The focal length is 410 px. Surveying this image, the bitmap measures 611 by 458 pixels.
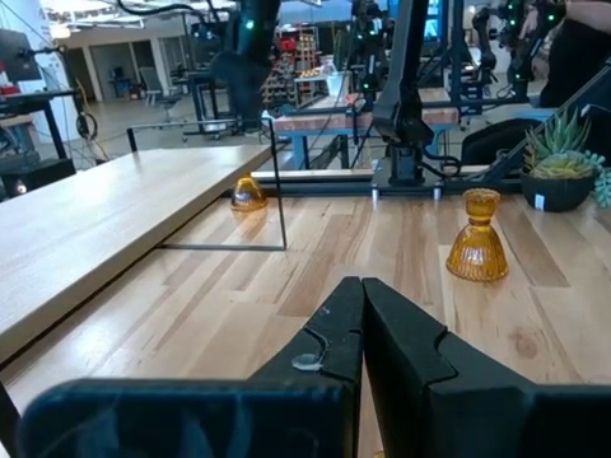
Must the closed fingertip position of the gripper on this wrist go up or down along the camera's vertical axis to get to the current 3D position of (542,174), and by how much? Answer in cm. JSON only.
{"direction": "up", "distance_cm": 9.9}

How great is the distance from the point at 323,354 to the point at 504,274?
442mm

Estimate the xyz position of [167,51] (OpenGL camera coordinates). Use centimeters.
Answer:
(-127.9, 165.0, -388.9)

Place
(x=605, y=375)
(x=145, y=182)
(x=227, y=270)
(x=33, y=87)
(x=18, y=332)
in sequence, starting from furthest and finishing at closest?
(x=33, y=87)
(x=227, y=270)
(x=145, y=182)
(x=605, y=375)
(x=18, y=332)

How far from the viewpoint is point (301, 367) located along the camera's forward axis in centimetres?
6.2

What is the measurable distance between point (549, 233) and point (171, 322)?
48.2 cm

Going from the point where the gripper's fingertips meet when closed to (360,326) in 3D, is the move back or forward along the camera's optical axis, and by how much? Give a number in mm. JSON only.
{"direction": "back", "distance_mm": 31}

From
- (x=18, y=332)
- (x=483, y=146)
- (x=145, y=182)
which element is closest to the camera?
(x=18, y=332)

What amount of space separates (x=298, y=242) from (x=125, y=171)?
0.25 metres

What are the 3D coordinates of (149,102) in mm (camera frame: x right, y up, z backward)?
(-1444, 1176, -3896)

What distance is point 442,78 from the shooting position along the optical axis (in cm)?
222.7

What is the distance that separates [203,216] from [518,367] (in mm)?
566

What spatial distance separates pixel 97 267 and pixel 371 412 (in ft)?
0.69

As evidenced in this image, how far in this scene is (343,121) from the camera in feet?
5.63

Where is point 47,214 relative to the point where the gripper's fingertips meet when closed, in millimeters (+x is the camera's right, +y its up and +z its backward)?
(-225, 32, -235)

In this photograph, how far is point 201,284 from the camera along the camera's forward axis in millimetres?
515

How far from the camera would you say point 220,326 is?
0.42m

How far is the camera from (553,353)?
1.079 ft

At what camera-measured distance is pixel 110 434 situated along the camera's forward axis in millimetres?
37

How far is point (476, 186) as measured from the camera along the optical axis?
0.70 metres

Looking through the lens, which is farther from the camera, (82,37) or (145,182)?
(82,37)

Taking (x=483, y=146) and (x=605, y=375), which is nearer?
(x=605, y=375)

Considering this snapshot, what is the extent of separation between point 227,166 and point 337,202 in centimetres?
32.3

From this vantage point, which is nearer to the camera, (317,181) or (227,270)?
(227,270)

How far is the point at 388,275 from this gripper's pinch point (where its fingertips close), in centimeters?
38.2

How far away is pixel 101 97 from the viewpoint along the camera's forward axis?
3.90 metres

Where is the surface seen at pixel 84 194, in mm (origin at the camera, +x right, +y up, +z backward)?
(-204, 32, -390)
